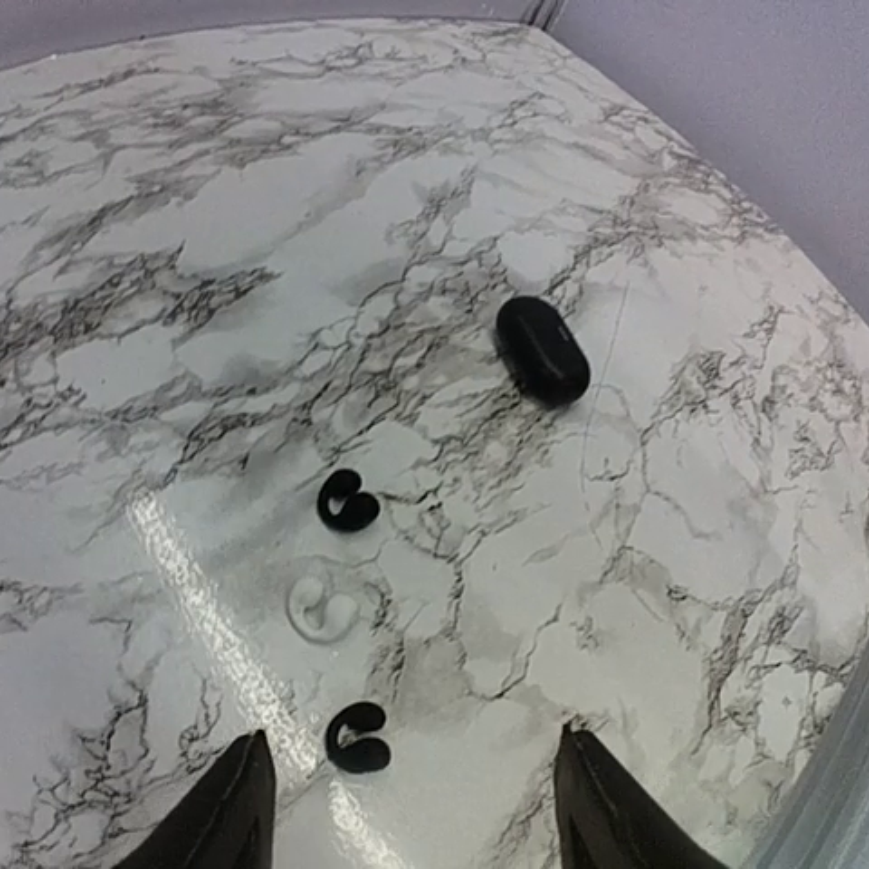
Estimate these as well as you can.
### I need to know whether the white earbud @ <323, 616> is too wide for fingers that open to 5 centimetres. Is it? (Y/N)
N

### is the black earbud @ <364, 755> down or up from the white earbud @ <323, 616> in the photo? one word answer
down

